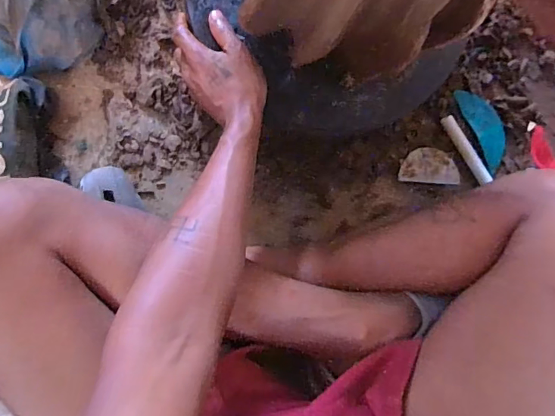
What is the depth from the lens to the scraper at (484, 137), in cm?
62.6
